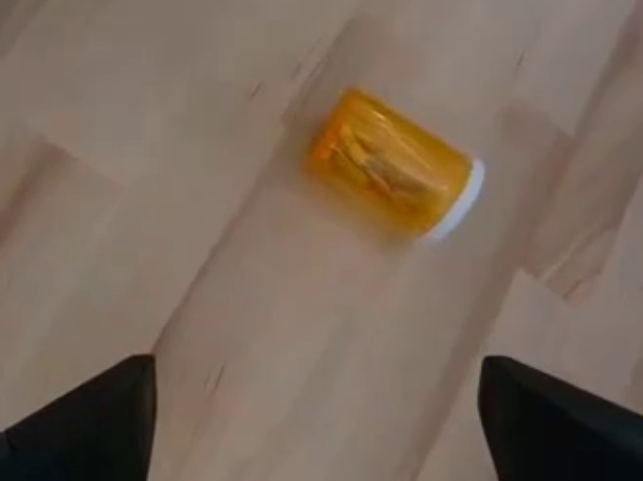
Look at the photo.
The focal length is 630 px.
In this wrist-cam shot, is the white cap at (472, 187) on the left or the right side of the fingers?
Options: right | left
right
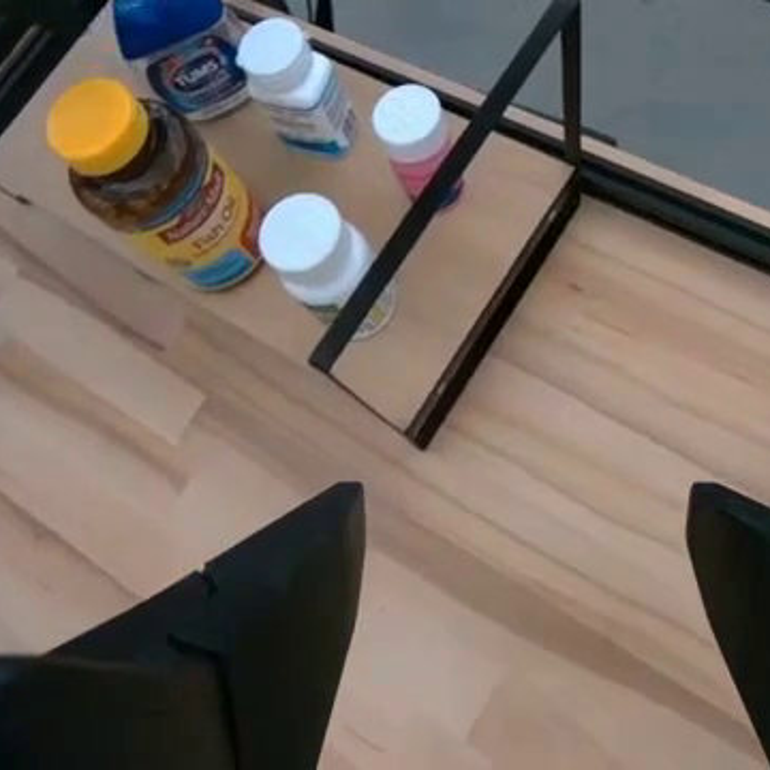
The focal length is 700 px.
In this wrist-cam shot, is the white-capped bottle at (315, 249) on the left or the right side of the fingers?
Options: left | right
left
